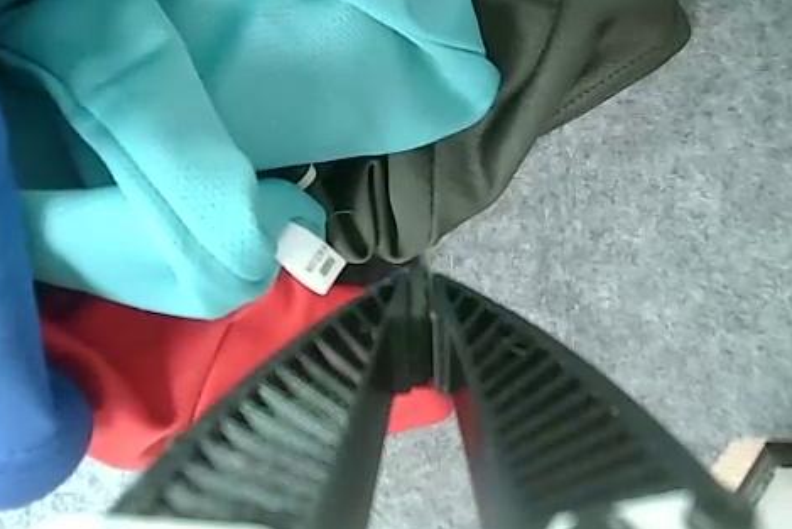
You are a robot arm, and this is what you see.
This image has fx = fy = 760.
Before I go further, how long is the small white tag located at (304, 254)? I need it in centimetres. Tell me briefly.
1.4cm or so.
